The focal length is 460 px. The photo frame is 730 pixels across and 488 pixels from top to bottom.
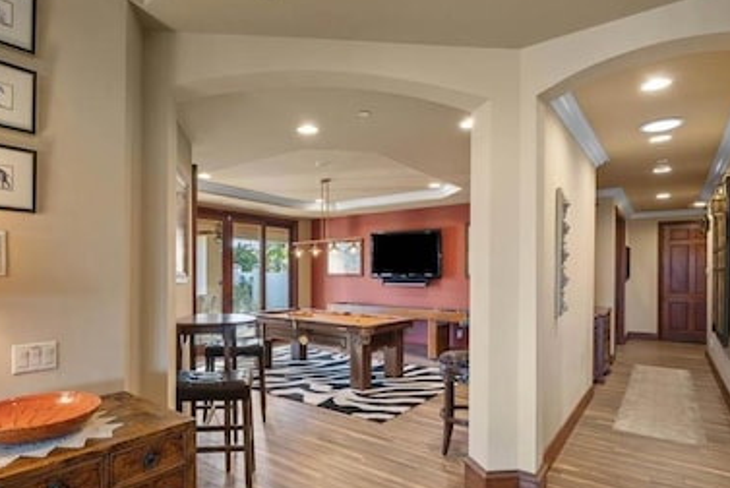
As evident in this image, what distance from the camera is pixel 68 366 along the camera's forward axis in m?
1.80

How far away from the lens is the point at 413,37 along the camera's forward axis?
2599mm

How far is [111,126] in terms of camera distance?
2.02 metres

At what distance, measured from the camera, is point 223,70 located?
2.45 m

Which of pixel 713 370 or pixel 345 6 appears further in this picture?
pixel 713 370

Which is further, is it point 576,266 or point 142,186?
point 576,266

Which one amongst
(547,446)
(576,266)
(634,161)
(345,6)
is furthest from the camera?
(634,161)

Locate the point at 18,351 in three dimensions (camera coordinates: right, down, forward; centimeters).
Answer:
(-140, 44, 165)

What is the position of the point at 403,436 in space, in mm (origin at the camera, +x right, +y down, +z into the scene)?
(289, 1604, 3695)

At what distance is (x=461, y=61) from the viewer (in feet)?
8.94

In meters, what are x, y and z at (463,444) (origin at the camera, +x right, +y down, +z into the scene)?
(0.74, 1.59, 3.56)

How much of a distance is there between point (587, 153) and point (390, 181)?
117 inches

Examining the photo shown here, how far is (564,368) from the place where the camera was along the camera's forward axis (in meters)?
3.64

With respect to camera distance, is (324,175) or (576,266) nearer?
(576,266)

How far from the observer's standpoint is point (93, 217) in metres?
1.92

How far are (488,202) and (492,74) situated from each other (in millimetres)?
711

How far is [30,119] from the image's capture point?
68.7 inches

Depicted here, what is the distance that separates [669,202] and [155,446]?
889 cm

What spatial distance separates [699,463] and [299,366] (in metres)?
4.40

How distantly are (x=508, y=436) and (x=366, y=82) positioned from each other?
219 centimetres

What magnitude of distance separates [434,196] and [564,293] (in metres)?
4.56

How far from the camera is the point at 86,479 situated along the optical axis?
4.33 ft

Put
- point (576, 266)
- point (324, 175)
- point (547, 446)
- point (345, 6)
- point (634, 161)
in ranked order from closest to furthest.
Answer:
point (345, 6)
point (547, 446)
point (576, 266)
point (634, 161)
point (324, 175)
